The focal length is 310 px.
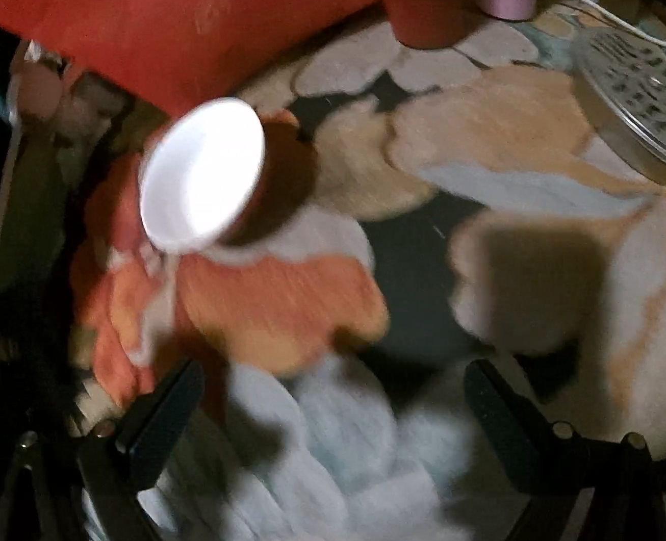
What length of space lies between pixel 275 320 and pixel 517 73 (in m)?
0.255

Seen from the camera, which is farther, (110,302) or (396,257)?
(110,302)

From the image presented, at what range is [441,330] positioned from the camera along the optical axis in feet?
0.534

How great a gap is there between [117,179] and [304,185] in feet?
0.879

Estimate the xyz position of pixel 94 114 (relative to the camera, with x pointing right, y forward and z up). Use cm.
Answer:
(-36.1, 33.0, 24.0)

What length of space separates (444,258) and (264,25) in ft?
0.741

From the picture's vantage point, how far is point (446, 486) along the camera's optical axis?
0.141m

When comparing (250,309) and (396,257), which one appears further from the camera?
(250,309)

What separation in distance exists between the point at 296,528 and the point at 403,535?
0.075m

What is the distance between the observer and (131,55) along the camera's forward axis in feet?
0.551

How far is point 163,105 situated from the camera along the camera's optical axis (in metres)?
0.240

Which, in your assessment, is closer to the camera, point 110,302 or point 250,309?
point 250,309

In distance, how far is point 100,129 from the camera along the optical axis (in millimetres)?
346

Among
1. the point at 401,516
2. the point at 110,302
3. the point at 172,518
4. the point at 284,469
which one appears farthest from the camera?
the point at 110,302

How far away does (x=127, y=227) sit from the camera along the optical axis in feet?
0.904

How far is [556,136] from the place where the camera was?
0.156m

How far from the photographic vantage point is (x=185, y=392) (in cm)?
9.2

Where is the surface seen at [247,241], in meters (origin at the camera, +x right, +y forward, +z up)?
(-0.060, 0.216, 0.020)

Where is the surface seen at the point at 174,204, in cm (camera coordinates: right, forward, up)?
(-12.1, 21.5, 5.1)

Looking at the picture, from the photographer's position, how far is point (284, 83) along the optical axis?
0.240 meters

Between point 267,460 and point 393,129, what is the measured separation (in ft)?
0.788

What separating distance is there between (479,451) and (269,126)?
0.273 meters

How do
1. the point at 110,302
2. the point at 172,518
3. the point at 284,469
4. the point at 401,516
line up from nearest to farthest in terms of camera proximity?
the point at 401,516 < the point at 284,469 < the point at 172,518 < the point at 110,302
